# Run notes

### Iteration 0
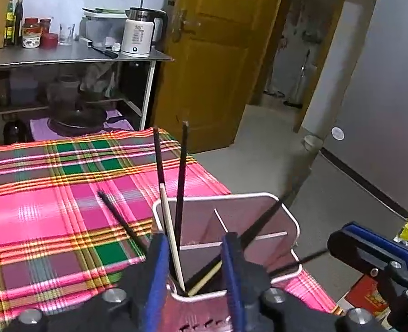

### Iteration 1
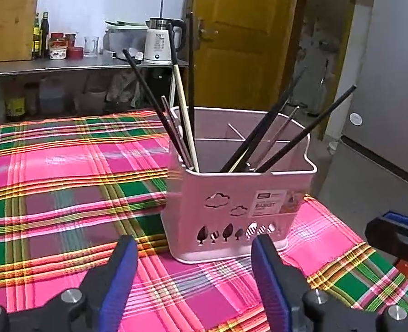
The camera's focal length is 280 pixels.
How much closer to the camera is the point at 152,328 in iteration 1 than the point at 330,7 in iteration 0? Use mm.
2558 millimeters
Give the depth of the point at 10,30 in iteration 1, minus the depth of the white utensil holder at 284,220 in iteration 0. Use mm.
808 millimeters
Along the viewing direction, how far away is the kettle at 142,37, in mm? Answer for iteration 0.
1193 millimeters
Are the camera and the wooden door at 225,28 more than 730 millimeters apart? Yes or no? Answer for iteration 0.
yes
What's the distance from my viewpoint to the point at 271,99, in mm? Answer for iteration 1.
2128 millimeters
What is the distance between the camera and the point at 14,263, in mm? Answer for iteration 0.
285 millimeters
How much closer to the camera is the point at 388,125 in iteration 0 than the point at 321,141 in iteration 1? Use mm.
2050 millimeters
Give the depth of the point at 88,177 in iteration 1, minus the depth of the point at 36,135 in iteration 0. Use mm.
-809 millimeters
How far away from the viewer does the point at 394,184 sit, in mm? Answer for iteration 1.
908 millimeters
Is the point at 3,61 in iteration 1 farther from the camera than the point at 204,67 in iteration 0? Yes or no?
no
